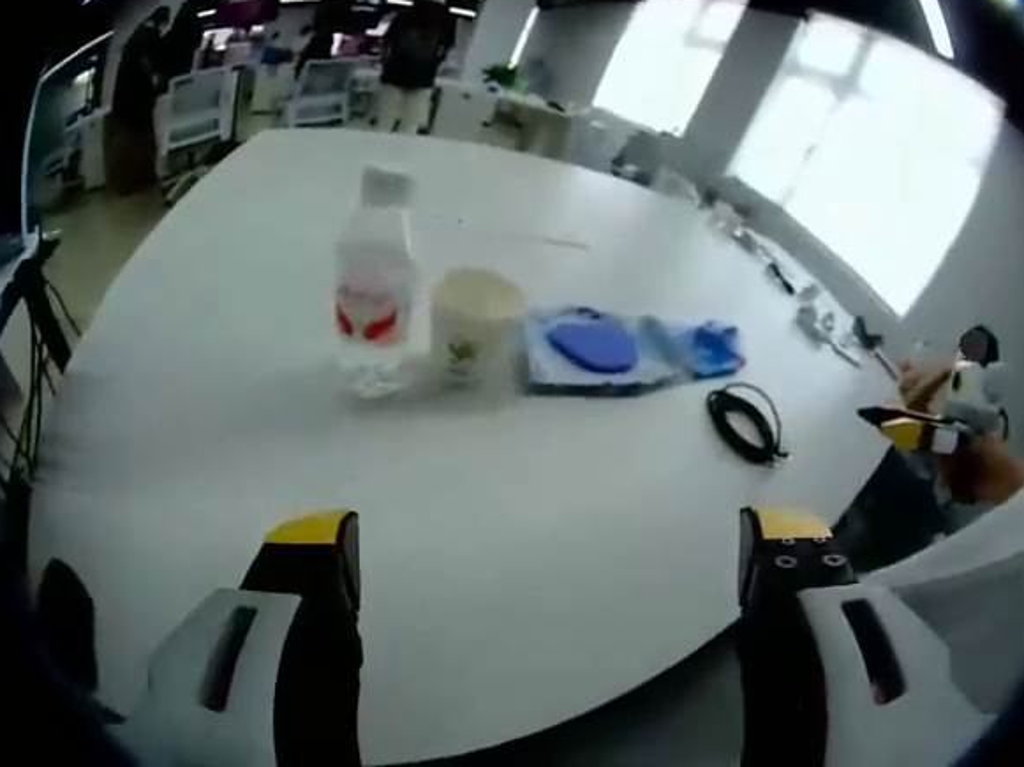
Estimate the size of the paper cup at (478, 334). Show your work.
Real size ≈ 9.8 cm
Endpoints: (478, 268), (478, 383)
Size in the image = 383 - 268 = 115 px
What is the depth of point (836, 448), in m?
0.46
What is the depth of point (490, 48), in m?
3.91
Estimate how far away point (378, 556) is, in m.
0.20
